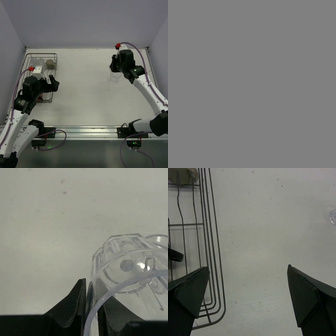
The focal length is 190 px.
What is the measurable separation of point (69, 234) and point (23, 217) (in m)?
0.117

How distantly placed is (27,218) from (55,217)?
64 millimetres

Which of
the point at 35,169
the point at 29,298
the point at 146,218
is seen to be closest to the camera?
the point at 146,218

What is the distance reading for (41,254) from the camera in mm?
415

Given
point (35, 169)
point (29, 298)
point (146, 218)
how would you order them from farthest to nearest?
1. point (35, 169)
2. point (29, 298)
3. point (146, 218)

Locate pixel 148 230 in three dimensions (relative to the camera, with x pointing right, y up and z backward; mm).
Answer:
(128, 43, -374)

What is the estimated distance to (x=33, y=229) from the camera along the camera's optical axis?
42.7cm

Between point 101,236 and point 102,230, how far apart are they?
0.013 metres

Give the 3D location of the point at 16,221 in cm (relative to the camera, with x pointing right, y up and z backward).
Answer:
(-15.3, 7.0, -43.8)

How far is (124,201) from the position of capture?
39.2cm

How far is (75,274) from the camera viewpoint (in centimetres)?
39.3

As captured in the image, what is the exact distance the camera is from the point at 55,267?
15.93 inches

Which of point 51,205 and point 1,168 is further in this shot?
point 1,168

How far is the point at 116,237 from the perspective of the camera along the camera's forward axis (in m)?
0.381

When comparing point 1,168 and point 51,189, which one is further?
point 1,168

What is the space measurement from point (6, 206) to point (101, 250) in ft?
0.809

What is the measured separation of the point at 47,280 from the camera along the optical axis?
15.91 inches

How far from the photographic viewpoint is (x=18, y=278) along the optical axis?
16.49 inches

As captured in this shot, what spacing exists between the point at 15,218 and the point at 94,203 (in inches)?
7.20

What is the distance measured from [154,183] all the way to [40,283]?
0.314m

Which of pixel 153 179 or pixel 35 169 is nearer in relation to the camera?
pixel 153 179

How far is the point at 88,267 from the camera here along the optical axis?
39.0cm

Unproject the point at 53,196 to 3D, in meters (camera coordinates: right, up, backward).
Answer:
(-0.067, 0.123, -0.427)
